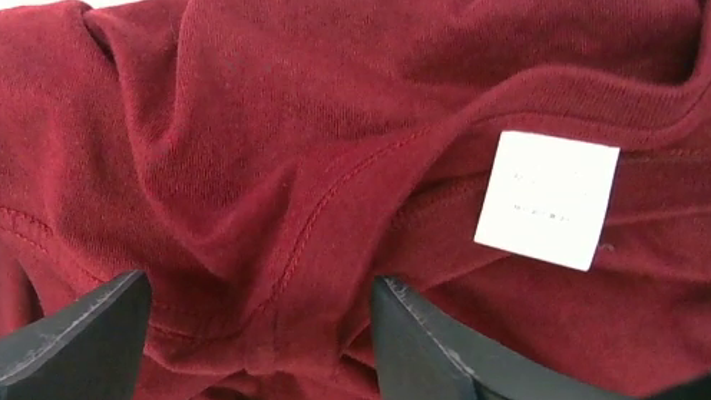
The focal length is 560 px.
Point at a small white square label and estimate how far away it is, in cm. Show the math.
Pixel: (548, 191)
Edges: (531, 257), (562, 138)
Apparent size = sqrt((562 - 531)**2 + (257 - 138)**2) = 123 px
True size ~ 3.2 cm
Distance = focal length * true size / apparent size = 560 * 3.2 / 123 = 14.6 cm
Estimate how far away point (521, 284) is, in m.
0.156
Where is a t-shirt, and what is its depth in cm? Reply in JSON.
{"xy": [274, 141], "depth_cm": 14.7}
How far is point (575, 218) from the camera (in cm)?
14.8
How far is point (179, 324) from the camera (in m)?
0.161
